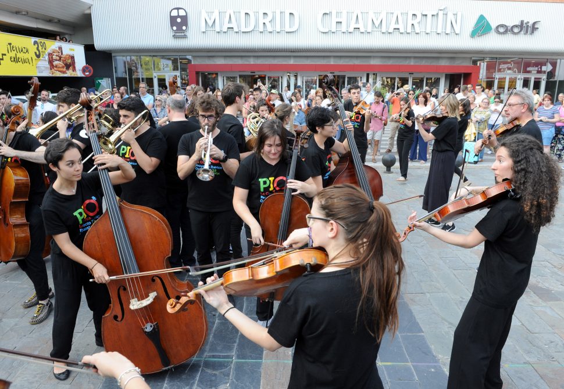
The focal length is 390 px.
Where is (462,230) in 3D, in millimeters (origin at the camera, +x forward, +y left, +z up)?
(6219, -2867, -577)

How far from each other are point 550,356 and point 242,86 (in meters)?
4.49

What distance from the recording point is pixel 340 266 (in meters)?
1.61

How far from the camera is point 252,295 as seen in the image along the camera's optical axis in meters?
2.16

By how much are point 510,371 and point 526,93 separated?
281cm

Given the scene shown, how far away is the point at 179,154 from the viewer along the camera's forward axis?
404 centimetres

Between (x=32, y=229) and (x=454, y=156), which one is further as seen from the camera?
(x=454, y=156)

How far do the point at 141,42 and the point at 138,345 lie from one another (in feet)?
74.6

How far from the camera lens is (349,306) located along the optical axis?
156 centimetres

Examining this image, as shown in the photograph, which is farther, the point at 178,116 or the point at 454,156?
the point at 454,156

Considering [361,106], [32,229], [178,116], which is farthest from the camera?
[361,106]

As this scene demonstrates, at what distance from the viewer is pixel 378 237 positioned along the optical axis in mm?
1626

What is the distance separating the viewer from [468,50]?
74.1 feet

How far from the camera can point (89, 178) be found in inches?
127

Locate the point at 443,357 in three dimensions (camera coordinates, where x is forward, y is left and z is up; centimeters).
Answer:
(334, -138, -140)

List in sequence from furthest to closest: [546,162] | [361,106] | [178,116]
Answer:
[361,106] → [178,116] → [546,162]

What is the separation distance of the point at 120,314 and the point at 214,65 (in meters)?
21.6

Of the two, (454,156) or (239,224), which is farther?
(454,156)

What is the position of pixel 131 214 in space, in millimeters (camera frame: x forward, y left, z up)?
(3000, 1156, -154)

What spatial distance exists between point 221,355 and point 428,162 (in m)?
9.19

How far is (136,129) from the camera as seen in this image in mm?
4188

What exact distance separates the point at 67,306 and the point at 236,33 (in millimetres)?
21340

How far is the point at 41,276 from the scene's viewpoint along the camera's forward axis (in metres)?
4.08
